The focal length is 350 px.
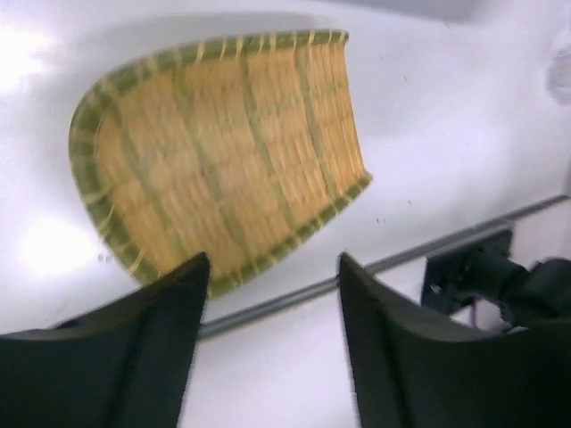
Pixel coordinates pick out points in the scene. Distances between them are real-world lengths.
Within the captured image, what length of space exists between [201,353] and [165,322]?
0.760 feet

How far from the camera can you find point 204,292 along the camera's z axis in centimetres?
13.8

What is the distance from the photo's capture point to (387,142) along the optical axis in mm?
344

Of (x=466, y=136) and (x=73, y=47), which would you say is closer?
(x=73, y=47)

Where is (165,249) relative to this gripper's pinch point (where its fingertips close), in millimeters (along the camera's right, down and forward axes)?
(-75, 5, 86)

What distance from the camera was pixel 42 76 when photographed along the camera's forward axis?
0.19 meters

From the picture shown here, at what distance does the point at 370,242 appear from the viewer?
379mm

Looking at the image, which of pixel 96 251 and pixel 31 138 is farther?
pixel 96 251

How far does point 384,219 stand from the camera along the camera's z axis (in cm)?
37.9

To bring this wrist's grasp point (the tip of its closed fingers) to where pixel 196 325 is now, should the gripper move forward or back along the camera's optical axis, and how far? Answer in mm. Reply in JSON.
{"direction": "back", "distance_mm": 24}

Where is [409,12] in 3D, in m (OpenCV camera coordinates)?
(0.110, -0.182, 0.309)

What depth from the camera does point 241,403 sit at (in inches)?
13.75

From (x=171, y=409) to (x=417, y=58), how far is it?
13.72 inches

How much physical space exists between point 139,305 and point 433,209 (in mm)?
395

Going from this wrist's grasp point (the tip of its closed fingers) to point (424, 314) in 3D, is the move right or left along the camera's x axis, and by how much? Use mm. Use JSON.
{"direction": "right", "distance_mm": 39}

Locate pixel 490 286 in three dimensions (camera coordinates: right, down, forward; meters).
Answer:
(0.261, 0.089, 0.444)

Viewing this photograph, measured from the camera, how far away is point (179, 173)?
0.798 ft

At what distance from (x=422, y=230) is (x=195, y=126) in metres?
0.30

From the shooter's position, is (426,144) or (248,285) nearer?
(248,285)

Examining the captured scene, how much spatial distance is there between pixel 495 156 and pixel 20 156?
0.50m

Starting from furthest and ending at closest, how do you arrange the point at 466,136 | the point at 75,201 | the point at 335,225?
the point at 466,136
the point at 335,225
the point at 75,201

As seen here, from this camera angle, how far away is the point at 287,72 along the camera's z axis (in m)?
0.25

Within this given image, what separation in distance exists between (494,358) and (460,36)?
400mm

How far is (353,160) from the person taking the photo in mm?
298

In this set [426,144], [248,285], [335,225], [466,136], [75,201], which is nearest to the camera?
[75,201]

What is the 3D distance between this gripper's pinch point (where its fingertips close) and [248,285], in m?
0.17

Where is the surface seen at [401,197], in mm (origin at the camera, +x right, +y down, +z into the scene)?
(127, -22, 382)
